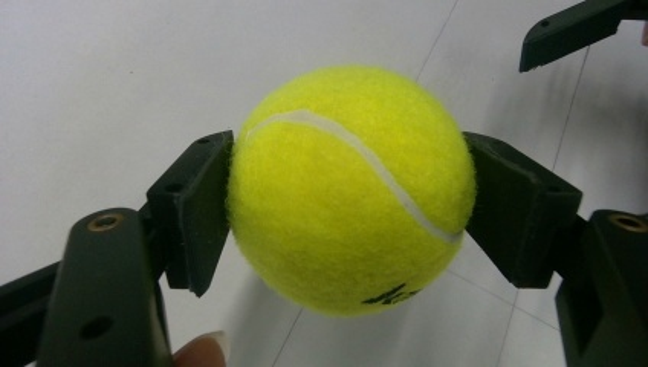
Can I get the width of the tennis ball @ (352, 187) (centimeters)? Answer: ~6.8 cm
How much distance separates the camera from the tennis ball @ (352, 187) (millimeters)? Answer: ~76 mm
